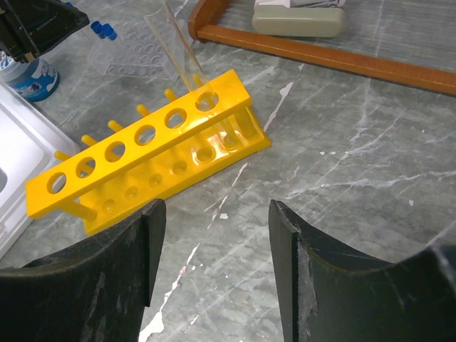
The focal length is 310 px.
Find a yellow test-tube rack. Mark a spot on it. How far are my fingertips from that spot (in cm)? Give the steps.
Where the fingertips would meet: pixel (216, 208), depth ≈ 14.9 cm
Yellow test-tube rack: pixel (135, 178), depth ≈ 35.7 cm
Ahead = object depth − fingertip depth = 35.7 − 14.9 = 20.8 cm
Right of the fingertips ≈ -10.1 cm
Down from the fingertips ≈ -0.8 cm
Straight-line distance = √(ahead² + right² + down²) = √(20.8² + (-10.1)² + (-0.8)²) = 23.1 cm
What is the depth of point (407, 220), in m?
0.27
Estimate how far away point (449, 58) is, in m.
0.32
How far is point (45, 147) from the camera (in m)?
0.42
